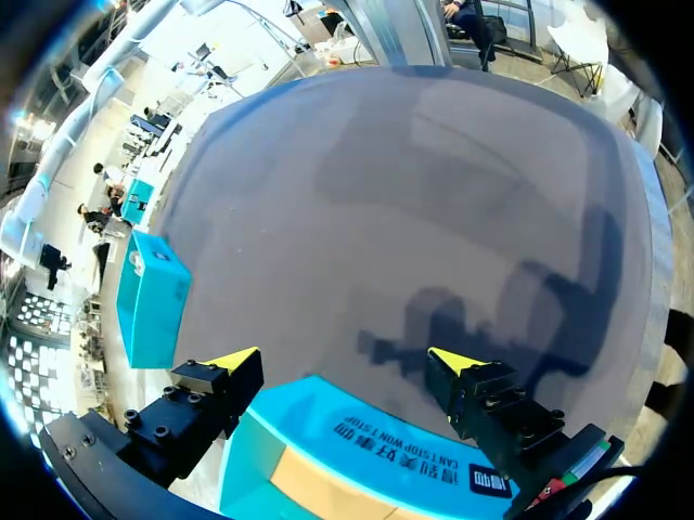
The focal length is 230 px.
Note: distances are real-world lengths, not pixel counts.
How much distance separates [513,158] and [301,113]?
17.90 inches

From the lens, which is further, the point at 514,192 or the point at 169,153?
the point at 169,153

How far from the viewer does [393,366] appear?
258 mm

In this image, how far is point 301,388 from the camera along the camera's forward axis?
24.4cm

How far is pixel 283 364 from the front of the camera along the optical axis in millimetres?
321

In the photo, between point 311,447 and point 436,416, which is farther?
point 436,416

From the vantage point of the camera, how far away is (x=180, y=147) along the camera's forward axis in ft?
3.72

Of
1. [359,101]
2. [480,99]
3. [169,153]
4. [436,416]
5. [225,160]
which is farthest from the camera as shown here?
[169,153]

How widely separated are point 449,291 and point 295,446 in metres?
0.23

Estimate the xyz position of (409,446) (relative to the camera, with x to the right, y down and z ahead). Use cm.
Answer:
(6.7, 19.0, 17.7)

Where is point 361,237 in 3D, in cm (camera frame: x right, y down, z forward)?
(2.3, -3.8, 31.4)

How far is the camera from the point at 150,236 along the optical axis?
0.56 meters

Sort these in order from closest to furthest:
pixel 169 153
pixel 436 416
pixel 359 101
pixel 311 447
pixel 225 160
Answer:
pixel 311 447
pixel 436 416
pixel 359 101
pixel 225 160
pixel 169 153

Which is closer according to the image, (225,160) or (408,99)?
(408,99)

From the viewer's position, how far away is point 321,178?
37.1 cm

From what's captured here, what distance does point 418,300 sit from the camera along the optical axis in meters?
0.27

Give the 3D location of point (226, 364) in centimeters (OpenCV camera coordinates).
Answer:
(-5.0, 4.2, 8.1)

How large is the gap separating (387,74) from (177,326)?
80.5 cm

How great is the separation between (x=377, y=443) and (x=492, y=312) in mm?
191

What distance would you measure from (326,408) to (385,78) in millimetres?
601

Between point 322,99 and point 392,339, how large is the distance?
1.718 feet

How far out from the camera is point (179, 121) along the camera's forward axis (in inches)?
129.87

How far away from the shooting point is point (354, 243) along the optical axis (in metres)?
0.32
